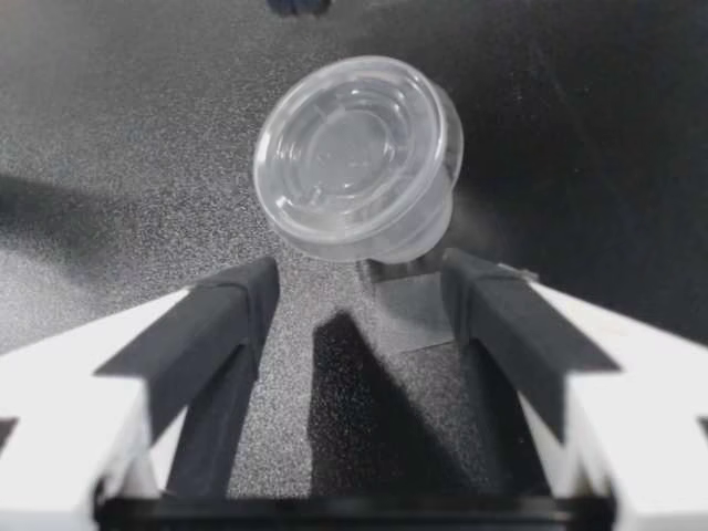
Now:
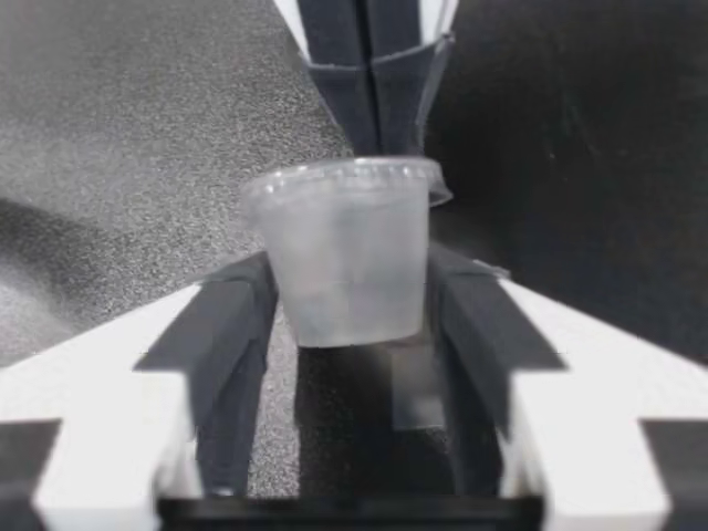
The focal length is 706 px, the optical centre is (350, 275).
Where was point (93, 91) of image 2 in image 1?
[103, 77]
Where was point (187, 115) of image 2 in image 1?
[188, 91]
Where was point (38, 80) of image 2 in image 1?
[53, 72]
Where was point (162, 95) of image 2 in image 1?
[165, 75]
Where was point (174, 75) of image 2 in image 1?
[176, 57]
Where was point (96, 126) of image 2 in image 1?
[106, 108]
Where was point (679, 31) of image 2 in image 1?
out of view
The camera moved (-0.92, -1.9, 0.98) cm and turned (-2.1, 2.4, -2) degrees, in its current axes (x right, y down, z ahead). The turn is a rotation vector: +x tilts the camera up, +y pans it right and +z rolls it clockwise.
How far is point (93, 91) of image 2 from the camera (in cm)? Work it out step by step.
In image 1: (103, 77)
Lens distortion: small
With the camera's turn undone = (103, 77) rotated by (2.1, -2.4, 2) degrees = (74, 36)
Shift in y = 36 - 91 = -55 px
Pixels from centre = 36 - 275 = -239 px
Depth = (focal length · move down - pixels from centre · move ahead) / shift = (706 · (-1.9) - (-239) · 0.98) / (-55) = (-1341.4 - (-234.22)) / (-55) = -1107.18 / (-55) = 20.1 cm
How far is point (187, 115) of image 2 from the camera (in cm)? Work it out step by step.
In image 1: (188, 91)
Lens distortion: small
With the camera's turn undone = (188, 91) rotated by (2.1, -2.4, 2) degrees = (162, 55)
Shift in y = 55 - 115 = -60 px
Pixels from centre = 55 - 275 = -220 px
Depth = (focal length · move down - pixels from centre · move ahead) / shift = (706 · (-1.9) - (-220) · 0.98) / (-60) = (-1341.4 - (-215.6)) / (-60) = -1125.8 / (-60) = 18.8 cm
